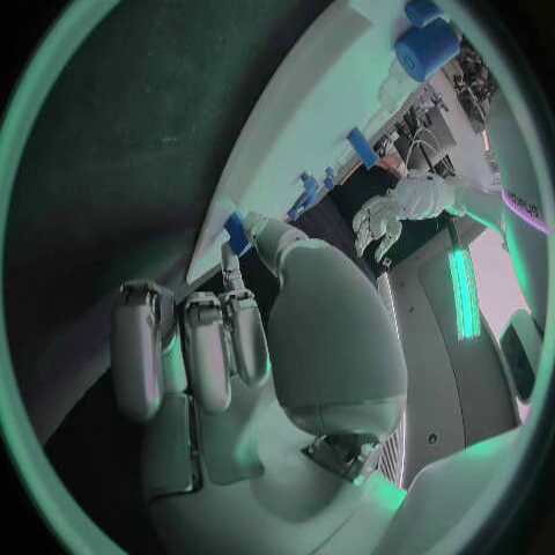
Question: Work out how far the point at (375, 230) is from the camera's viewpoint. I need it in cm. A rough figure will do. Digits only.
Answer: 36

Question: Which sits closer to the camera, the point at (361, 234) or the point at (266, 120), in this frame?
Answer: point at (266, 120)

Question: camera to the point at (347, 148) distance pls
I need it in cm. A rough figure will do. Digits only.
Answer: 20

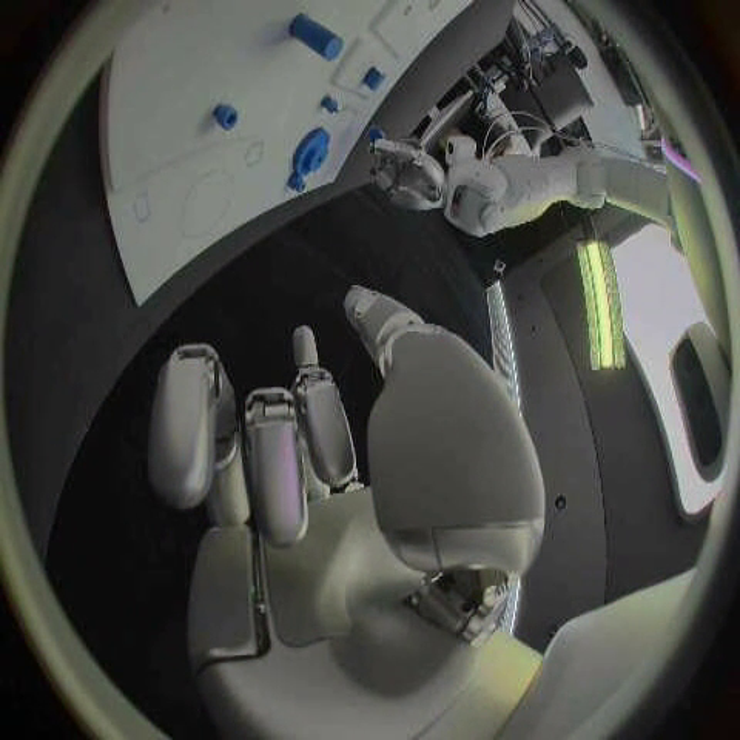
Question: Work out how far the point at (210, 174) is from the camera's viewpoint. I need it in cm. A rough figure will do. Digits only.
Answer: 12

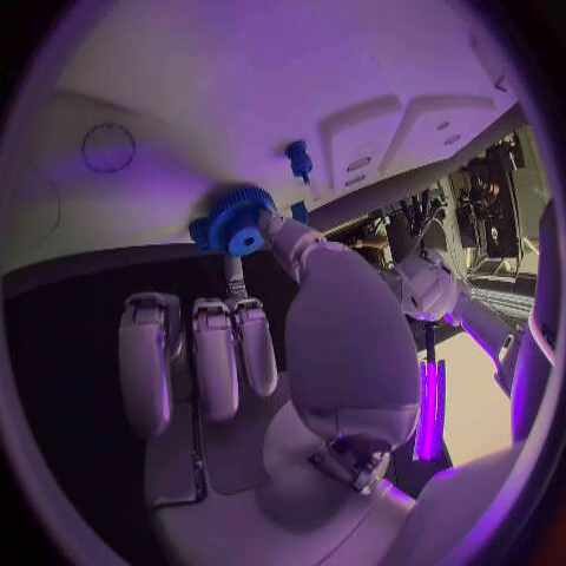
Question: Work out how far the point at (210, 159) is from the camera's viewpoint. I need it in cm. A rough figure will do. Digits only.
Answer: 7

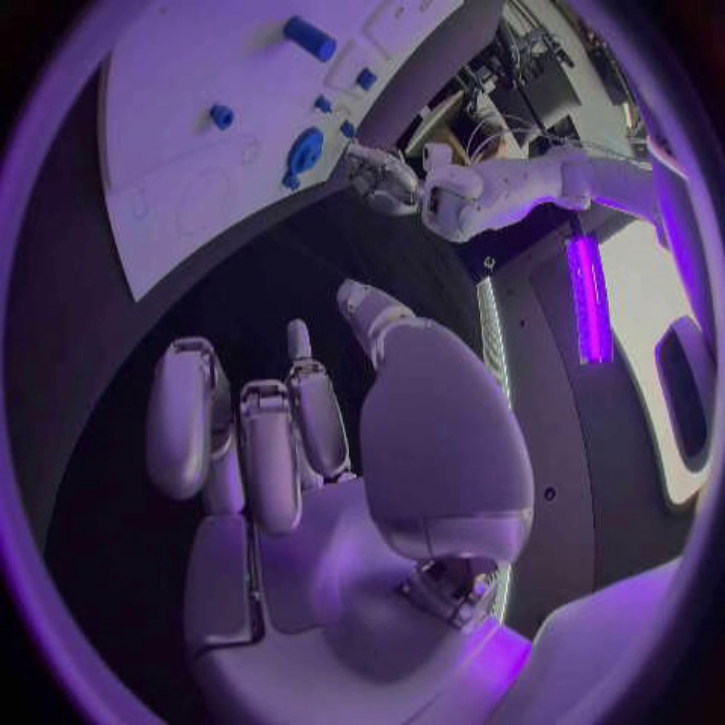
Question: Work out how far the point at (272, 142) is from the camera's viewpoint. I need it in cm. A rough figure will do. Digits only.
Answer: 16

